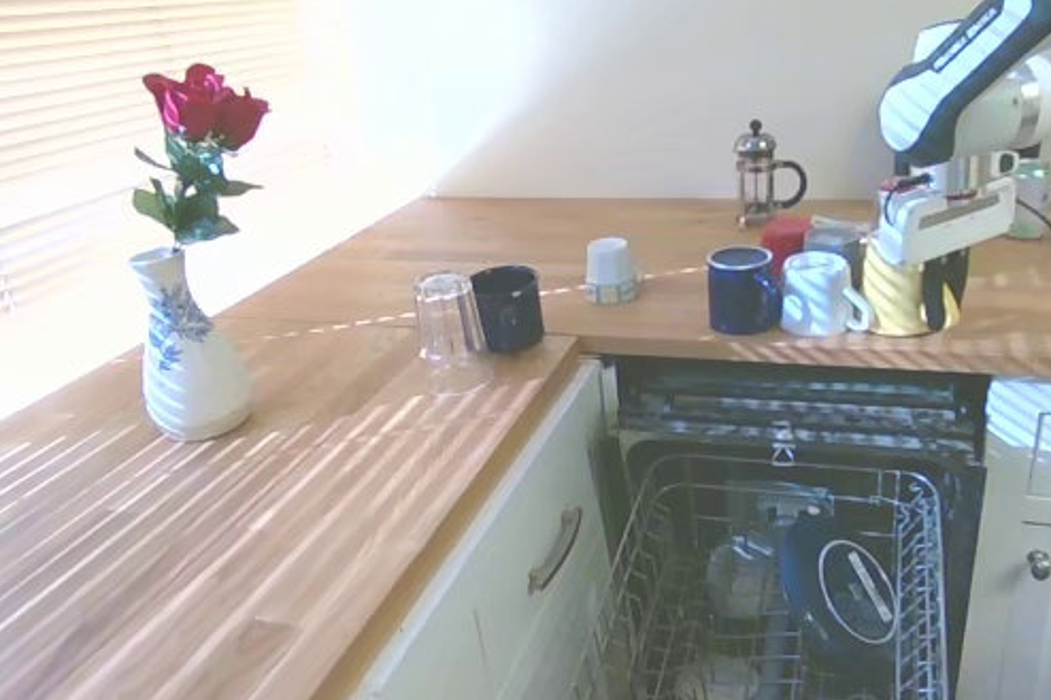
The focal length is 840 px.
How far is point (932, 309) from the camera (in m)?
1.01
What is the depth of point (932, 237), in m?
0.94
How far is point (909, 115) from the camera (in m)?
0.79
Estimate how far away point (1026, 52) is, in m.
0.68
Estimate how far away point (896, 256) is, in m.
0.93
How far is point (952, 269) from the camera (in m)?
1.00
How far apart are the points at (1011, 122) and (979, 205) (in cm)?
18.8
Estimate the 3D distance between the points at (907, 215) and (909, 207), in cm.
0.9
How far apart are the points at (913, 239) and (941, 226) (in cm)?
4.4
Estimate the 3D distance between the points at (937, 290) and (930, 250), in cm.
6.7
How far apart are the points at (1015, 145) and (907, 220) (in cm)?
13.3
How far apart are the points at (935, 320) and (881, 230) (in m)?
0.16
